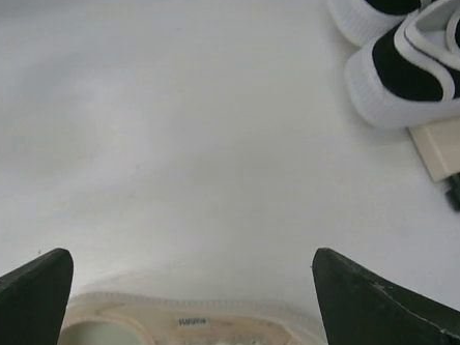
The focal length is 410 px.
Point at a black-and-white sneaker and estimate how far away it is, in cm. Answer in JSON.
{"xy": [458, 59], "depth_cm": 29.2}
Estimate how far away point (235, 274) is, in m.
0.36
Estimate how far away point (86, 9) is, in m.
0.42
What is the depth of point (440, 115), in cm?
34.2
